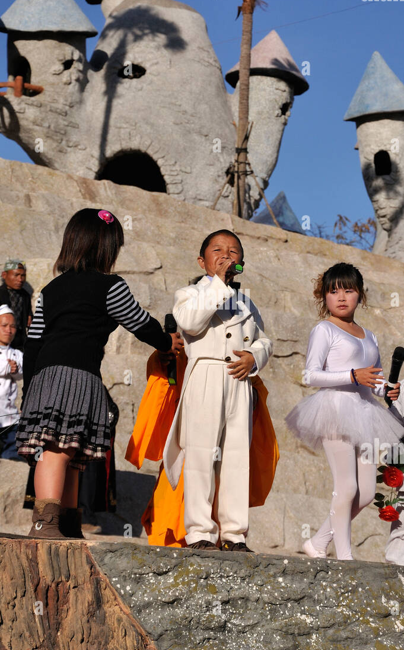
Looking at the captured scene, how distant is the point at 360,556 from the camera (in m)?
6.13

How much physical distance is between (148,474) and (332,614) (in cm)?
358

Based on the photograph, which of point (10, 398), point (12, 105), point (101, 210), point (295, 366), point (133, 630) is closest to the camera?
point (133, 630)

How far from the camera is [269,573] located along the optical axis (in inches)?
114

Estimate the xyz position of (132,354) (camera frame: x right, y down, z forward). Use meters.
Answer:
(-0.57, 0.25, 7.25)

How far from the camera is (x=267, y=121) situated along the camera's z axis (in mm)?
22881

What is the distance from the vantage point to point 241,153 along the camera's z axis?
1683cm

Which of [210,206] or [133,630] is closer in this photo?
[133,630]

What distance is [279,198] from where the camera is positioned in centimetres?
3275

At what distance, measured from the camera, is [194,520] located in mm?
3426

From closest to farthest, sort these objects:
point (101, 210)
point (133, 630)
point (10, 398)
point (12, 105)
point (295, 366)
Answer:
point (133, 630), point (101, 210), point (10, 398), point (295, 366), point (12, 105)

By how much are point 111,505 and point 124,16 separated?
18.2 metres

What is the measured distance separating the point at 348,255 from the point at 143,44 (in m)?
10.2

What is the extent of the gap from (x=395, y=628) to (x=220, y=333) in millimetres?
1396

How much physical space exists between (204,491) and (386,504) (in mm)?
1034

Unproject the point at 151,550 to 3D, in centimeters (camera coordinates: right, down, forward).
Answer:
(-16, 72, 280)

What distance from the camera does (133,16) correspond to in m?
21.4

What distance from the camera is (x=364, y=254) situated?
13749 mm

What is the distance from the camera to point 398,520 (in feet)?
13.4

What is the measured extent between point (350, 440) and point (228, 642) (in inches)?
55.6

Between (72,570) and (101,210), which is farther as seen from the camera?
(101,210)

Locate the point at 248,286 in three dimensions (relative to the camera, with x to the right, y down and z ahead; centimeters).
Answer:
(50, -41, 946)

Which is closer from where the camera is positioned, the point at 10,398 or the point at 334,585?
the point at 334,585
